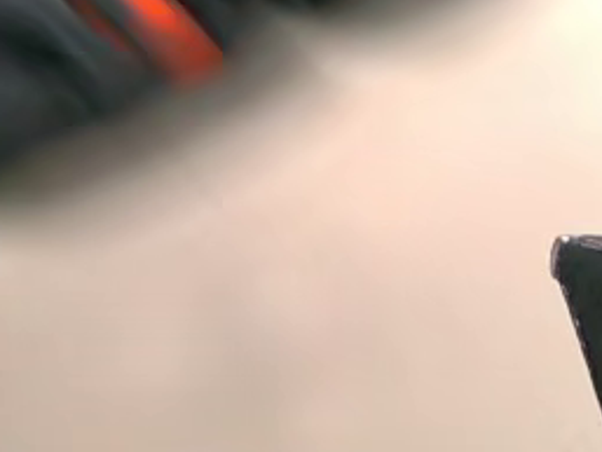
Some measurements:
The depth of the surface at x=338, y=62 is 12 in.
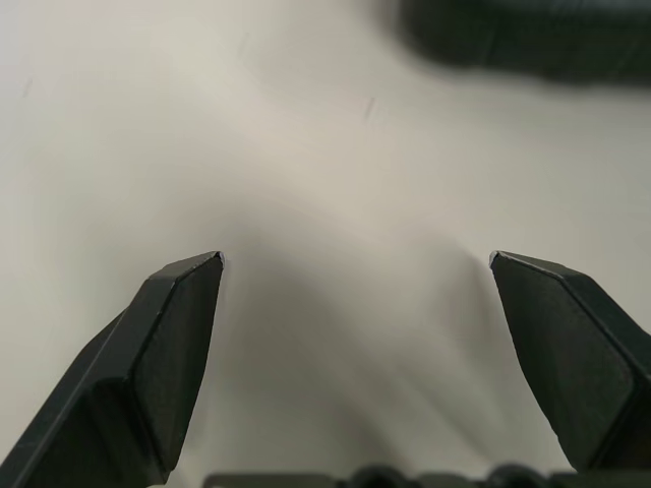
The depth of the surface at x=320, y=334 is 4 in.
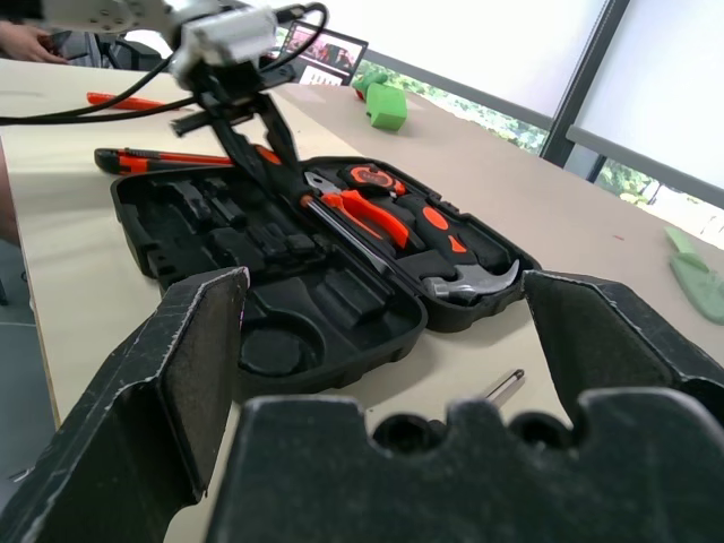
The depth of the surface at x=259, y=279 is 12 in.
